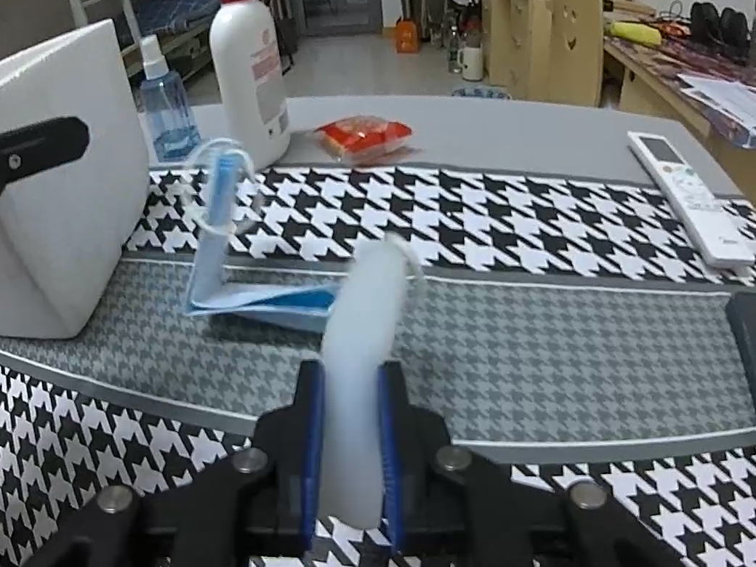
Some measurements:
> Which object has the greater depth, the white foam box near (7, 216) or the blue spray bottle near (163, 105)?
The blue spray bottle
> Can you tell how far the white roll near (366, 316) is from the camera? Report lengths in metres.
0.134 metres
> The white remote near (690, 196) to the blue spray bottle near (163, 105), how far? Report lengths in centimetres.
47.3 centimetres
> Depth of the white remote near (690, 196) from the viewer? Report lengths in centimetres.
27.7 centimetres
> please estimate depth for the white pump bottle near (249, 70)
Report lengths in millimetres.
321 millimetres
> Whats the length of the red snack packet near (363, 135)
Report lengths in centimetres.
7.8 centimetres
